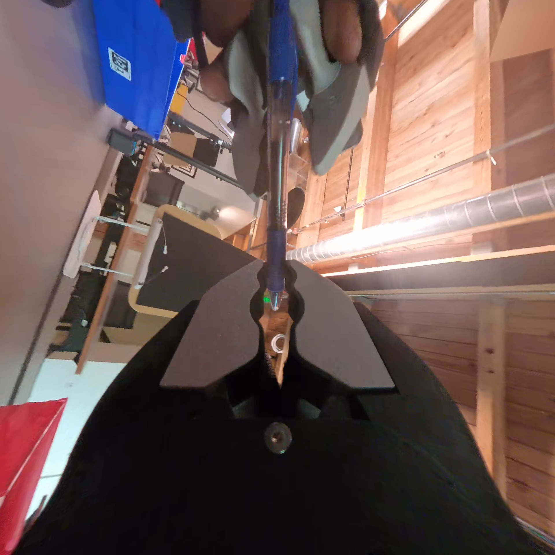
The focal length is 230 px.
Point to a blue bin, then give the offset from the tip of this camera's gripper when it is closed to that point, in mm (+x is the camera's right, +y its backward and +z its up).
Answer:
(135, 60), offset (-217, -212, 324)

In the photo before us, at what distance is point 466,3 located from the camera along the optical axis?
2968 mm

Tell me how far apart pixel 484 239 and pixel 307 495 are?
2507 mm

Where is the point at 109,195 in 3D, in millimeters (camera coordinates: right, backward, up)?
(-1395, -1932, 678)

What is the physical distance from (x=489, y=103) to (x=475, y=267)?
5.997 ft

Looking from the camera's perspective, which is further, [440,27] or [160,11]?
[440,27]

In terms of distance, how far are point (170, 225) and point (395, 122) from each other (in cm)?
403.9

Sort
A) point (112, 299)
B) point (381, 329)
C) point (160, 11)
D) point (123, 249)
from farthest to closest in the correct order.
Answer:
1. point (112, 299)
2. point (123, 249)
3. point (160, 11)
4. point (381, 329)

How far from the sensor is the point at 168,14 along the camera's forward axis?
136mm

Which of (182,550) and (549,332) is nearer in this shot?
(182,550)

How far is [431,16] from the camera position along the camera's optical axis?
11.065 ft

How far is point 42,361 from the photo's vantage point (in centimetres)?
62.8

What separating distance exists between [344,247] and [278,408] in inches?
101.64

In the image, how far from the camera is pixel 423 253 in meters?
2.589

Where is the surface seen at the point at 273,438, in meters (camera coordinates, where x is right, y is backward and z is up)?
(-0.001, -0.052, -0.036)

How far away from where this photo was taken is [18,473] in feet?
0.665

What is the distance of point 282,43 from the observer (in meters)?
0.088

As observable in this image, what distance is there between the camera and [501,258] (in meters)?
1.191
